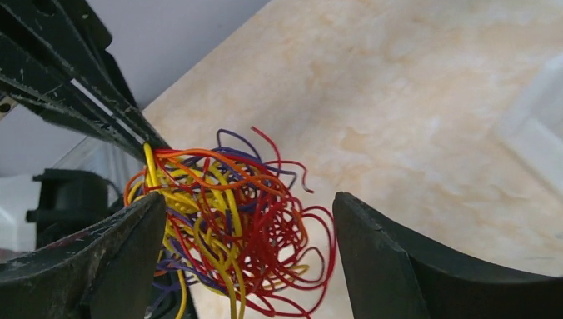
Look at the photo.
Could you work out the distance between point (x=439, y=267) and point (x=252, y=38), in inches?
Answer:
Looks like 21.3 inches.
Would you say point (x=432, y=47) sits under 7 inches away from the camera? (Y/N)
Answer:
N.
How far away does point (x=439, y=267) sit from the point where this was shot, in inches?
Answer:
2.9 inches.
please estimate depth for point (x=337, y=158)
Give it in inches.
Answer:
Around 15.4 inches.
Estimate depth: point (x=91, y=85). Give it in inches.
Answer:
Looks like 5.8 inches.
